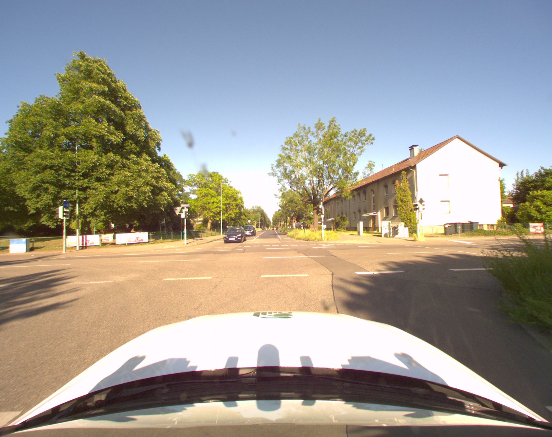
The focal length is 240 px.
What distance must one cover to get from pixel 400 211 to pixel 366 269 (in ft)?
55.4

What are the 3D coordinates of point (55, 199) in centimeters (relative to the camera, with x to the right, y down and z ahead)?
(-1817, -150, 1923)

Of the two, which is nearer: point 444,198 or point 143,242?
point 143,242

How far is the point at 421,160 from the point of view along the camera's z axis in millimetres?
25551

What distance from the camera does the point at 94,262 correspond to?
1111 cm

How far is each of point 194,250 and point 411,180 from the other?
23.7 meters

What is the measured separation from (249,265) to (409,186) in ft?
80.1

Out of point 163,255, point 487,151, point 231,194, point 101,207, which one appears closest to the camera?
point 163,255

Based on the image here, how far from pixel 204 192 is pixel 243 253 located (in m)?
29.3

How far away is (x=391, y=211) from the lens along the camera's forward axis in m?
30.5

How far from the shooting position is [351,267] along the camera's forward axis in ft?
27.3

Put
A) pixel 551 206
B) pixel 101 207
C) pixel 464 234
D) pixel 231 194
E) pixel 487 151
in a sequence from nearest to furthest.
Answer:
pixel 101 207 → pixel 464 234 → pixel 551 206 → pixel 487 151 → pixel 231 194

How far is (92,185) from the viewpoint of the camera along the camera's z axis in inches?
783

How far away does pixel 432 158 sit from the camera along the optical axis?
25.7 meters

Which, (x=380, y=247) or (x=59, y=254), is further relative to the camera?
(x=59, y=254)

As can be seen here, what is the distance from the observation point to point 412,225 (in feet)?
71.9

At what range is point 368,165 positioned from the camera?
1022 inches

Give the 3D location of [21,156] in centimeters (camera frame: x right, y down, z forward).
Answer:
(-1812, -432, 1657)

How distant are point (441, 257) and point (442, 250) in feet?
9.82

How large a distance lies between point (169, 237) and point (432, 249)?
74.1ft

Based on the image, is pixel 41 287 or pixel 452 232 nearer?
pixel 41 287

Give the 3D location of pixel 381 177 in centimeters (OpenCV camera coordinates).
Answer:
(1380, -532, 3174)

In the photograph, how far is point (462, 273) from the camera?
690cm
